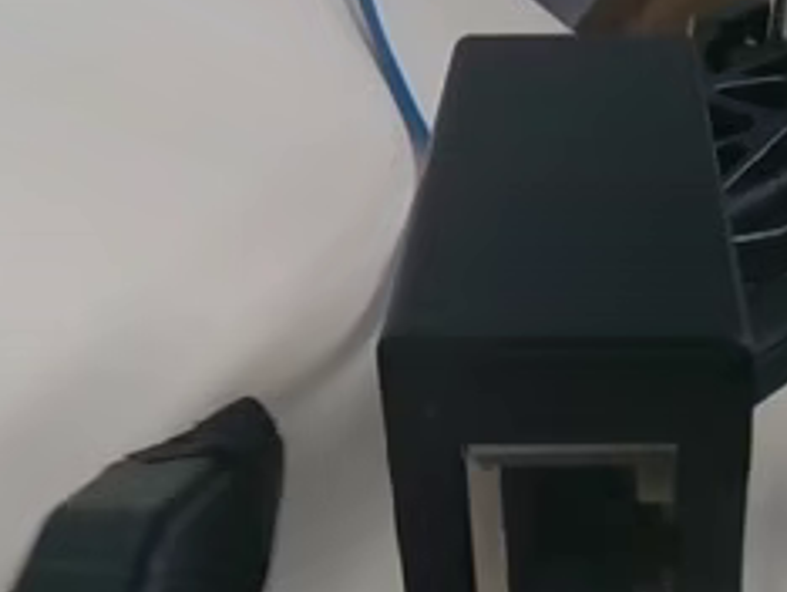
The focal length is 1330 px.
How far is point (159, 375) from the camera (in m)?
0.267
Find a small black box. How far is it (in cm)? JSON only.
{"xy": [559, 354], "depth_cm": 8.1}
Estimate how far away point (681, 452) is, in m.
0.083
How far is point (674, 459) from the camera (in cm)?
8.3
